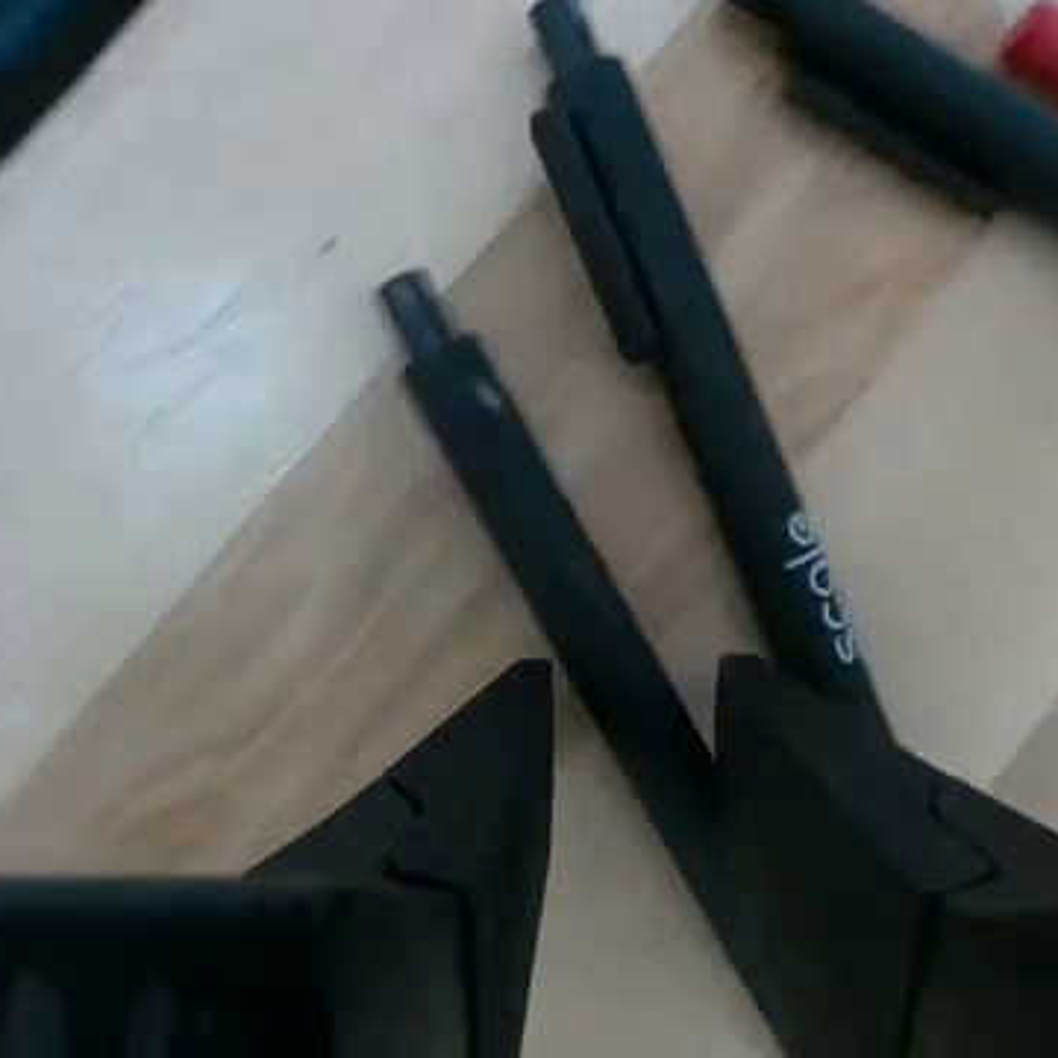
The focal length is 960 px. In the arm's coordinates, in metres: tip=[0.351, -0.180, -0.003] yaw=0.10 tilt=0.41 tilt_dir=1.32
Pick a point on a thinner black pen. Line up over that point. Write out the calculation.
Thinner black pen: pixel (533, 530)
Where the gripper would land: (641, 703)
Gap right in the image ≈ -0.013 m
Gap up in the image ≈ 0.019 m
Image right, in the arm's axes = (cos(yaw), sin(yaw)) = (cos(0.10), sin(0.10)) = (0.995, 0.100)
Image up, in the arm's axes = (-sin(yaw), cos(yaw)) = (-0.100, 0.995)
Move = gap right × image right + gap up × image up = -0.013 × (0.995, 0.100) + 0.019 × (-0.100, 0.995) = (-0.015, 0.018) m
Goal = tip + move = (0.351, -0.180) + (-0.015, 0.018) = (0.336, -0.162) m
Distance to move = √((-0.015)² + 0.018²) = 0.023 m
Already lined up (within 0.02 m)? 0.023 ≥ 0.02, so no
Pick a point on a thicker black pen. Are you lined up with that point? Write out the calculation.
Thicker black pen: pixel (712, 442)
Where the gripper would land: (641, 703)
Gap right in the image ≈ 0.007 m
Gap up in the image ≈ 0.029 m
Image right, in the arm's axes = (cos(yaw), sin(yaw)) = (cos(0.10), sin(0.10)) = (0.995, 0.100)
Image up, in the arm's axes = (-sin(yaw), cos(yaw)) = (-0.100, 0.995)
Move = gap right × image right + gap up × image up = 0.007 × (0.995, 0.100) + 0.029 × (-0.100, 0.995) = (0.004, 0.030) m
Goal = tip + move = (0.351, -0.180) + (0.004, 0.030) = (0.355, -0.150) m
Distance to move = √(0.004² + 0.030²) = 0.030 m
Lined up (within 0.02 m)? 0.030 ≥ 0.02, so no
